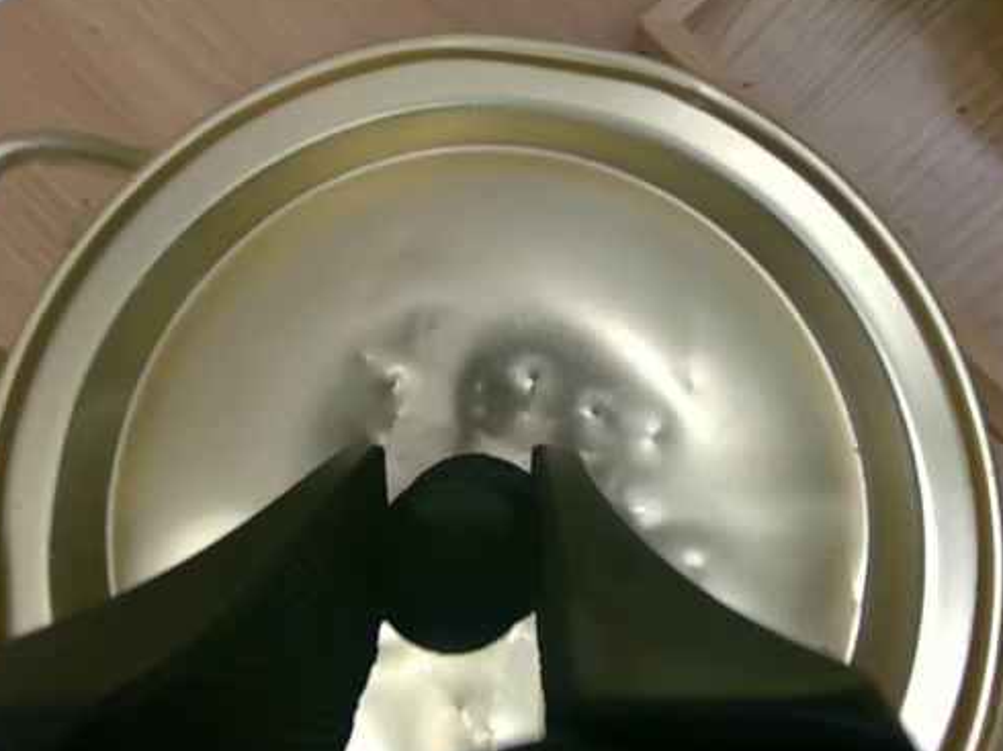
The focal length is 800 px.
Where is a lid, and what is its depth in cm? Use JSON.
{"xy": [437, 248], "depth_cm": 14.8}
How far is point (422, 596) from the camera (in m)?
0.115
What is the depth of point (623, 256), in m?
0.146
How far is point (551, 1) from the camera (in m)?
0.236
